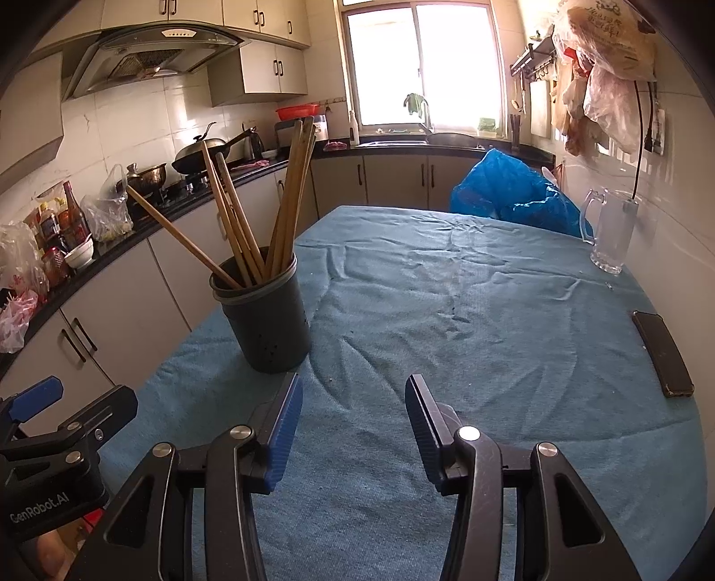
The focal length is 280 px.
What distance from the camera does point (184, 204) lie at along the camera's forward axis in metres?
0.820

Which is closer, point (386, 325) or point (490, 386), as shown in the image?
point (490, 386)

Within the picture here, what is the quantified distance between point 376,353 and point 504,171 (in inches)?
29.73

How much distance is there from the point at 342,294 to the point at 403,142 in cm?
160.9

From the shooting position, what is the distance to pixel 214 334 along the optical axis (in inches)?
12.16

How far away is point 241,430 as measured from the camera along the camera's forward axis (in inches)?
3.00

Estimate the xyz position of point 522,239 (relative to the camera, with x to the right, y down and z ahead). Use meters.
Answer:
(0.333, -0.136, 0.453)

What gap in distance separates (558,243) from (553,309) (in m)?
0.250

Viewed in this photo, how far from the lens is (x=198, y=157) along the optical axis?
0.981 meters

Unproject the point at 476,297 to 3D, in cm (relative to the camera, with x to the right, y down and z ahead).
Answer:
(15.7, -1.4, 32.5)

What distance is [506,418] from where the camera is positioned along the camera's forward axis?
194 millimetres

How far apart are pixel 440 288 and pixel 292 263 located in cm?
20.9

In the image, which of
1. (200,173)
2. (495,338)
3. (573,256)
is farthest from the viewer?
(200,173)

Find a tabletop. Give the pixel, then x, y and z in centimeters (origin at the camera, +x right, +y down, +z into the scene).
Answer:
(492, 313), at (16.7, 0.6, 30.0)

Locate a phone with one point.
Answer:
(662, 353)

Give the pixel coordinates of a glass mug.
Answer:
(610, 235)

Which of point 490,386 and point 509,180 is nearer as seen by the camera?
point 490,386

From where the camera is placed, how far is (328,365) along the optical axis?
0.262m

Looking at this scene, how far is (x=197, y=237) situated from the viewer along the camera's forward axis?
2.992ft

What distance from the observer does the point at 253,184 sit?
3.729ft
